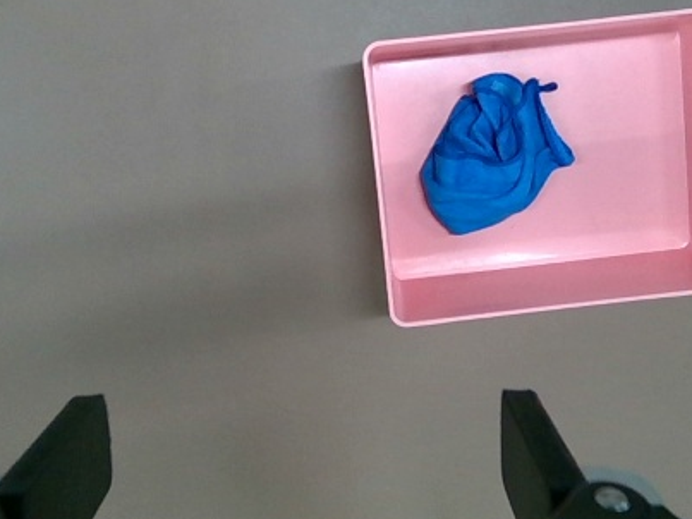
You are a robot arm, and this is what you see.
width across the bright blue cloth wad: 143 millimeters.
